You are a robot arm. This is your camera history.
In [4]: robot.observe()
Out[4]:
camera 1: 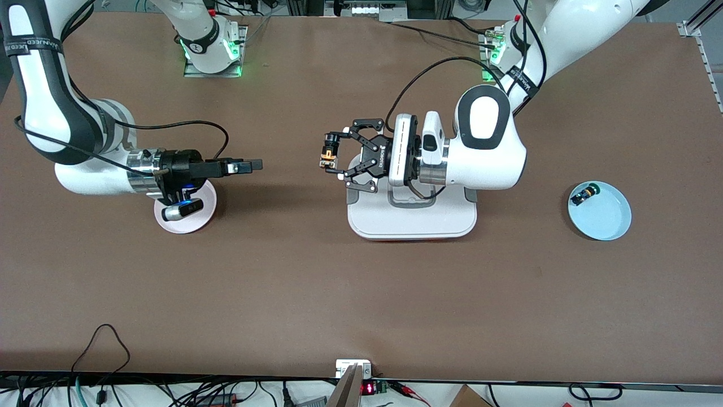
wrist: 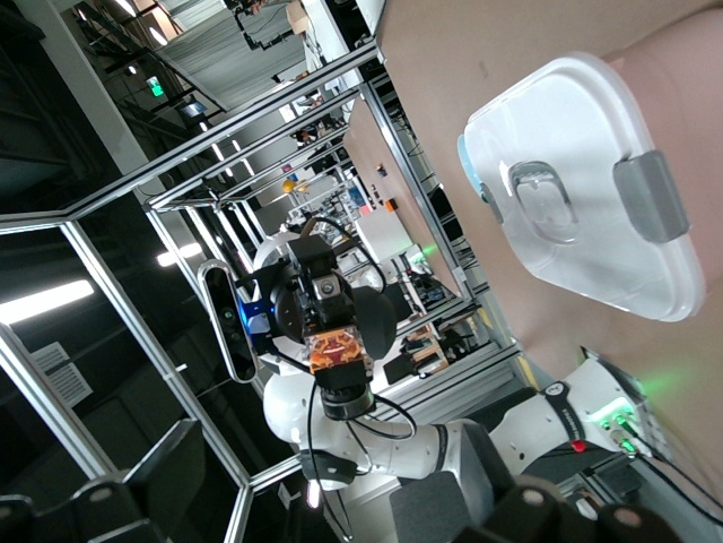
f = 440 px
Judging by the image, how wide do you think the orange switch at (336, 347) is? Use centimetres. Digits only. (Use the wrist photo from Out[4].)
2.6
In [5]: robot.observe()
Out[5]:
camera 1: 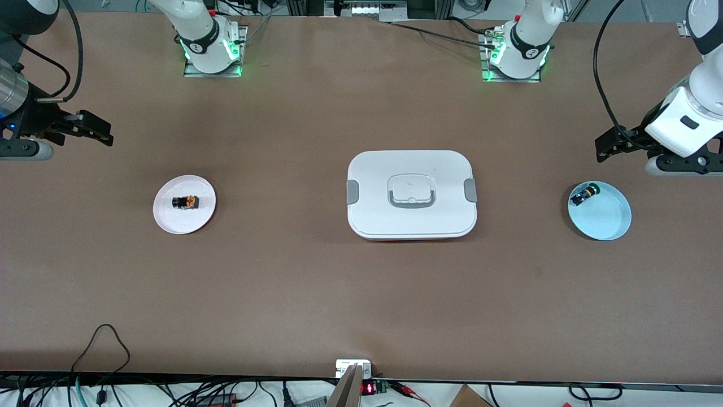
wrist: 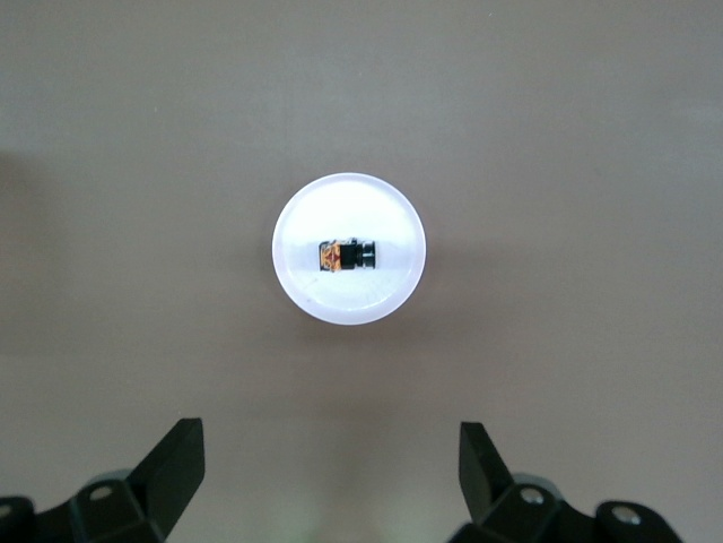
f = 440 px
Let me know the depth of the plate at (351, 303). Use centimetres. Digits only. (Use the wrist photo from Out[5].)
55.9
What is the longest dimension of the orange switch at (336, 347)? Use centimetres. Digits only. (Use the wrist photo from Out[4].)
3.7
